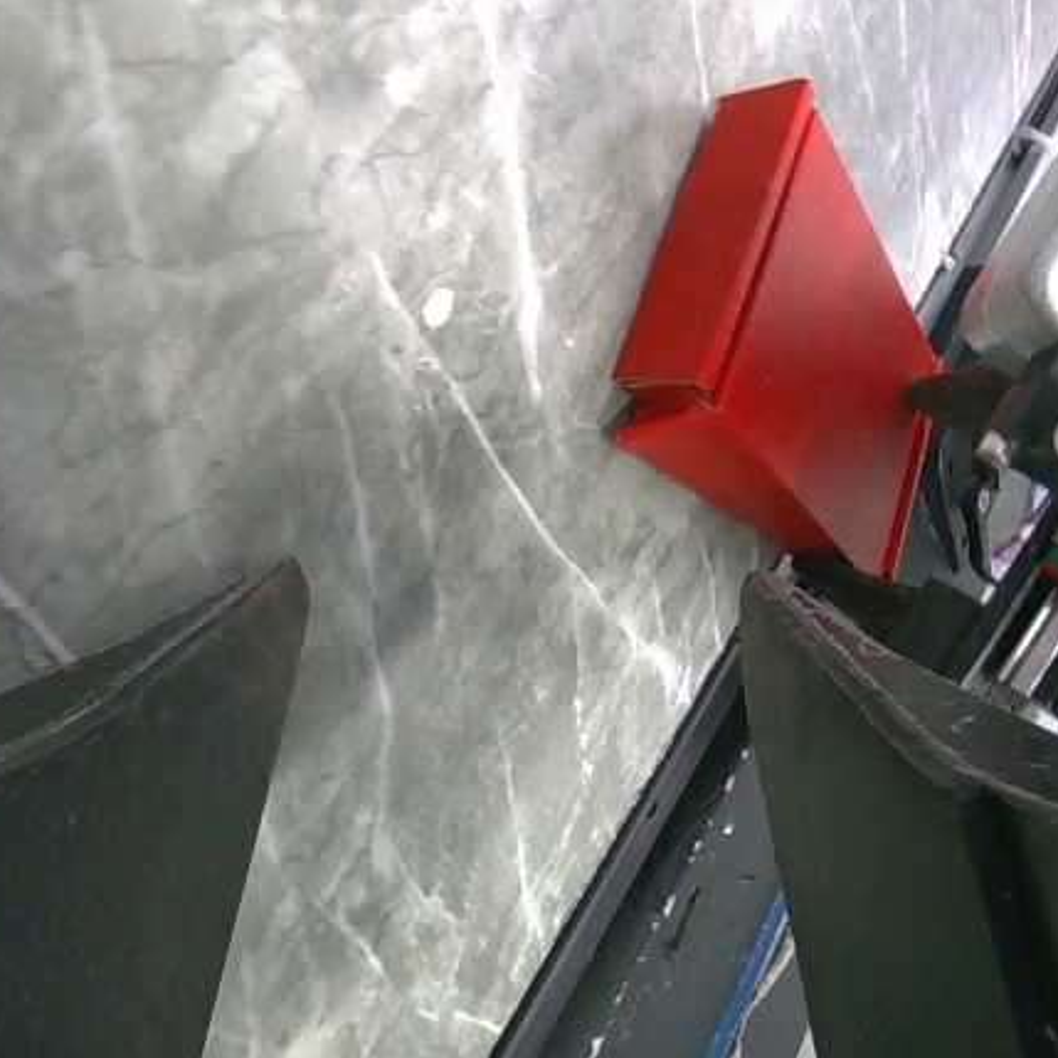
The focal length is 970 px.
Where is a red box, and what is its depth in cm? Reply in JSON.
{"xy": [773, 351], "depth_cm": 22.0}
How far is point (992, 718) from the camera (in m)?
0.09
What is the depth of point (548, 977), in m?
0.22
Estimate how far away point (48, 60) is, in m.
0.12
